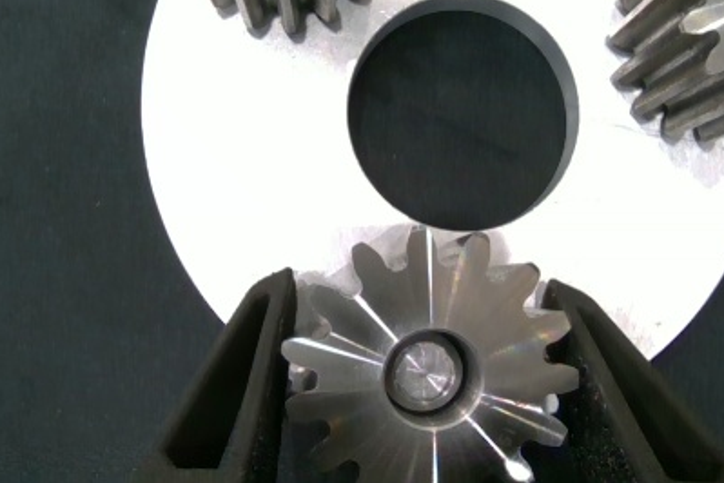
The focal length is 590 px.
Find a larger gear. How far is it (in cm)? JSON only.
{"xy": [438, 382], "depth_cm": 10.1}
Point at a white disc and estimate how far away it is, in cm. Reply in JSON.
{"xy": [269, 200], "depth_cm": 12.3}
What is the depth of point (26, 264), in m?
0.130
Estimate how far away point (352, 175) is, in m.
0.122
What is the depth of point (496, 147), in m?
0.134
